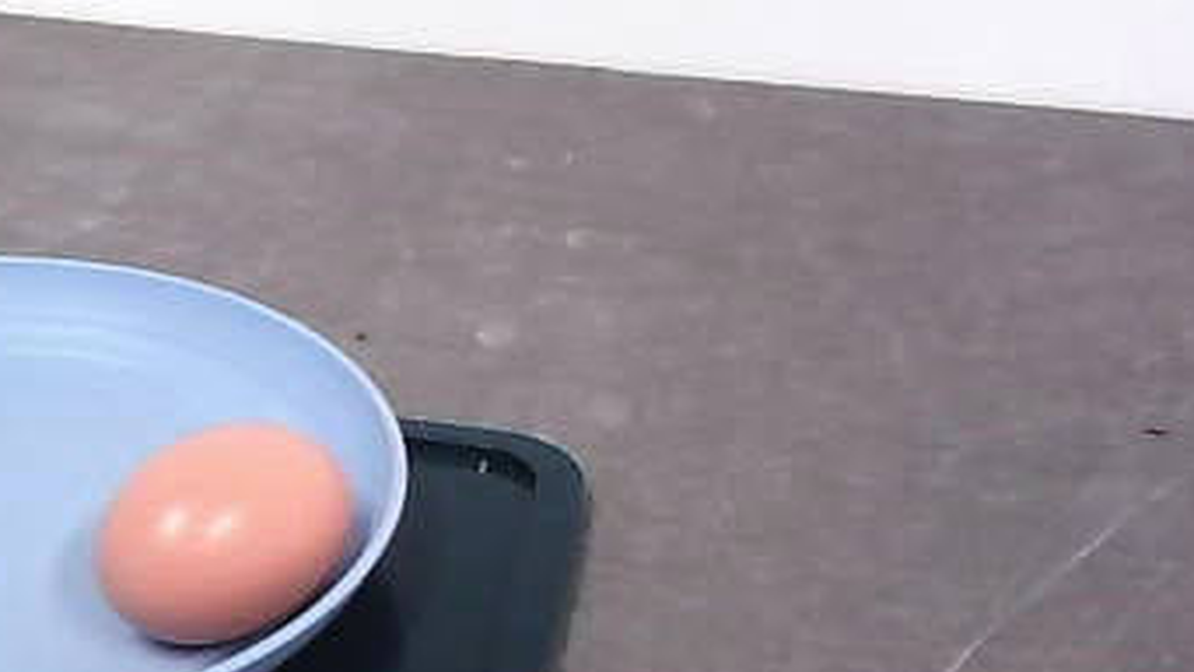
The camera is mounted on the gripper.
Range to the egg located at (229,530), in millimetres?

319 mm

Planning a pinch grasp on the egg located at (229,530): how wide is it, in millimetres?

51 mm

